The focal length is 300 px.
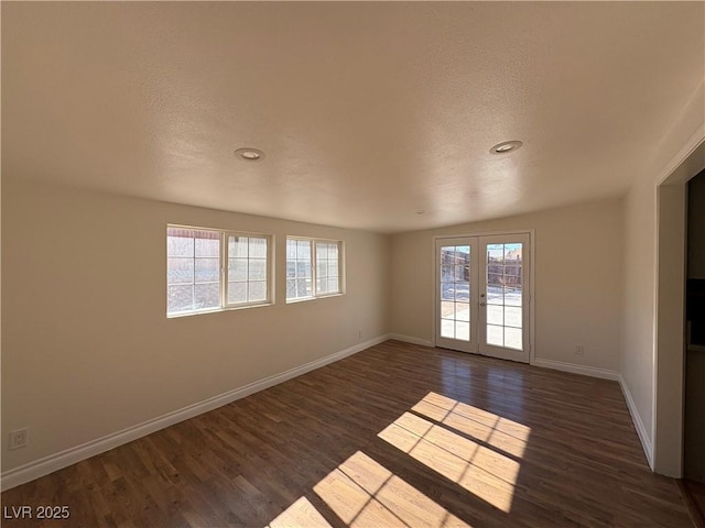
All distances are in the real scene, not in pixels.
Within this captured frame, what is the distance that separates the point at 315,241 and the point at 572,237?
360cm

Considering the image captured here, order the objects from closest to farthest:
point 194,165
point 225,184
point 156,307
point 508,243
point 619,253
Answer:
point 194,165 → point 225,184 → point 156,307 → point 619,253 → point 508,243

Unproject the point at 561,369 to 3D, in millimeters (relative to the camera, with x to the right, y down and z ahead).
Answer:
(2921, 1472, 4168)

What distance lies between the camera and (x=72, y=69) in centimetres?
101

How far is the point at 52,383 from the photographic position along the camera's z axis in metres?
2.23

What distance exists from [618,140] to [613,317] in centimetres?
292

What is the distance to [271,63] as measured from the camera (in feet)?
3.41

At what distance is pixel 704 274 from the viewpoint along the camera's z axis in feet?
6.68

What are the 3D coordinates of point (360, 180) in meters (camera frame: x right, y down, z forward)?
(0.07, -0.68, 2.43)

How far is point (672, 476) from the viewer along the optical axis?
207 centimetres

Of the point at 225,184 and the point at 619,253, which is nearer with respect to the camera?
the point at 225,184

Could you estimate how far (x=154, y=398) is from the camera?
2752 millimetres

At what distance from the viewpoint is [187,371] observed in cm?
299

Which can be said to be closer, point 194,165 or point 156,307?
point 194,165

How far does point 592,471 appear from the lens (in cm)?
216

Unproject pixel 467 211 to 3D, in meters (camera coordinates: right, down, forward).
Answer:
(1.54, -0.70, 3.99)

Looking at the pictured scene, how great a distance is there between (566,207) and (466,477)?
12.2 ft

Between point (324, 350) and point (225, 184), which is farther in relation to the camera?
point (324, 350)

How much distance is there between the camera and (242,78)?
1111mm

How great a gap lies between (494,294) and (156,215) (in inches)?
181

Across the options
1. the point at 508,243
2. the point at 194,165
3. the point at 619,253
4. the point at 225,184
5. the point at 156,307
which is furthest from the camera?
the point at 508,243

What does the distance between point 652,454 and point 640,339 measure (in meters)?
0.93

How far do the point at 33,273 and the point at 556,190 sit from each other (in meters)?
4.63
